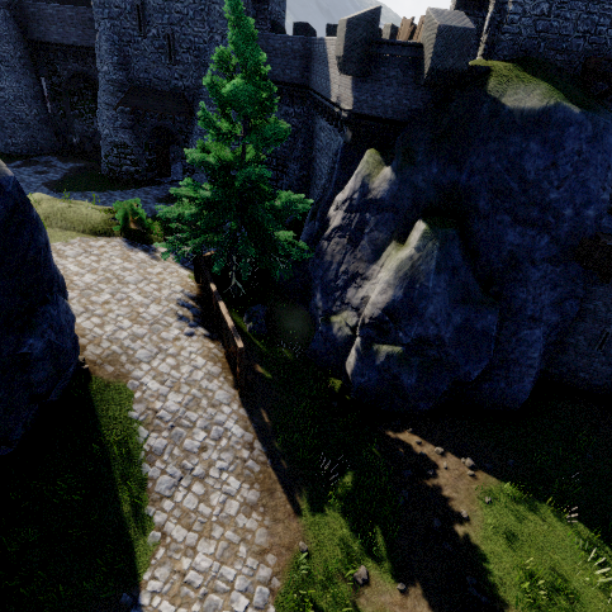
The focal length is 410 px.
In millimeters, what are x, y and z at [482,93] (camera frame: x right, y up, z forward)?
(6037, 7305, 13398)

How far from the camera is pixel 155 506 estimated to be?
1018 cm

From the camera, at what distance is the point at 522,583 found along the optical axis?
9.72 m

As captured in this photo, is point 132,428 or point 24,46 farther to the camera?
point 24,46

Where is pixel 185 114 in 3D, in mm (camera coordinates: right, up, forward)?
(-8045, 12883, 26810)

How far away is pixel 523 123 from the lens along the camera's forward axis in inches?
499

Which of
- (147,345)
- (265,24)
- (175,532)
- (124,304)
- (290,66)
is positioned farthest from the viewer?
(265,24)

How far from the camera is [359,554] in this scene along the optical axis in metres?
10.2

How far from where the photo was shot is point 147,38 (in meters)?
26.1

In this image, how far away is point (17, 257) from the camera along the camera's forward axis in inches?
287

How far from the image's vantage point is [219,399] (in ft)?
40.3

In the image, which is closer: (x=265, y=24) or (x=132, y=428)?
(x=132, y=428)

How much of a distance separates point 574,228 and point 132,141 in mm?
29264

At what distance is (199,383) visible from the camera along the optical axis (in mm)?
12559

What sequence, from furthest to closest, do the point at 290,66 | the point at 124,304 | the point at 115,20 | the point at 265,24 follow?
the point at 265,24 → the point at 115,20 → the point at 290,66 → the point at 124,304

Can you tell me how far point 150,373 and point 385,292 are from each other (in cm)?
791

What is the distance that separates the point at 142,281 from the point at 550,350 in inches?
607

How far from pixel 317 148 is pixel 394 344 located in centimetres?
1568

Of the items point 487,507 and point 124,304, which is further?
point 124,304

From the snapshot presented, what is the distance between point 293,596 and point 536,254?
39.1 feet

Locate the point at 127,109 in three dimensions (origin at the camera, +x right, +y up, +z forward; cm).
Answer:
(-1284, 1421, 2888)

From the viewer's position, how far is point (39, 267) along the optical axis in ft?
27.7

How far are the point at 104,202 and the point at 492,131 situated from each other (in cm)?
2373
